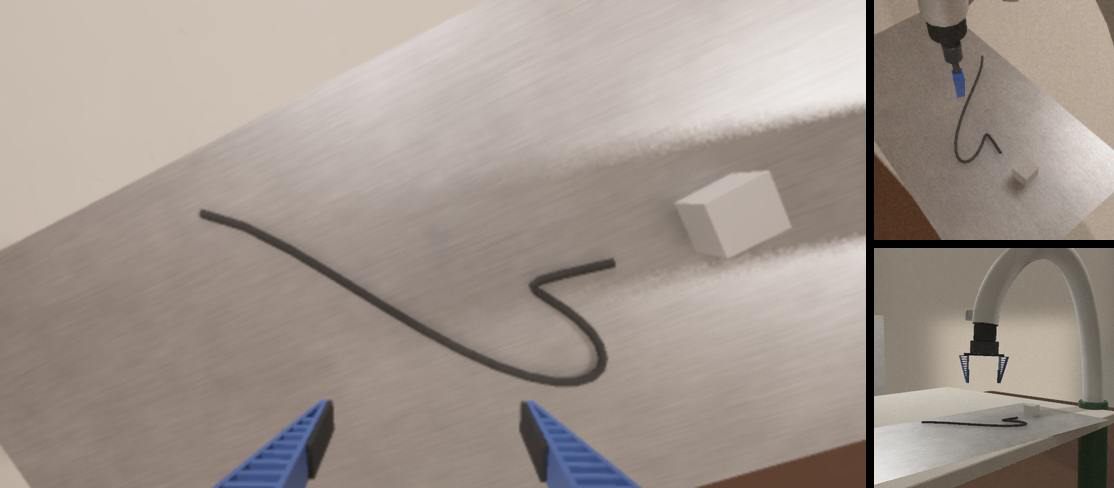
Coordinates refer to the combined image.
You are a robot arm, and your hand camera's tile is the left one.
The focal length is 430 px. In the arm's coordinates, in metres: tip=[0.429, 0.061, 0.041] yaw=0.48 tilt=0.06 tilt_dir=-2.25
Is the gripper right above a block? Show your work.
Block: pixel (732, 214)
Where the gripper would land: (435, 334)
Gap right in the picture ≈ 0.152 m
Gap up in the picture ≈ 0.074 m
Picture right, in the arm's axes = (cos(yaw), sin(yaw)) = (cos(0.48), sin(0.48)) = (0.887, 0.462)
Picture up, in the arm's axes = (-sin(yaw), cos(yaw)) = (-0.462, 0.887)
Move = gap right × picture right + gap up × picture up = 0.152 × (0.887, 0.462) + 0.074 × (-0.462, 0.887) = (0.101, 0.136) m
Target = tip + move = (0.429, 0.061) + (0.101, 0.136) = (0.530, 0.197) m
Distance to move = √(0.101² + 0.136²) = 0.169 m
Lined up (within 0.02 m)? 0.169 ≥ 0.02, so no
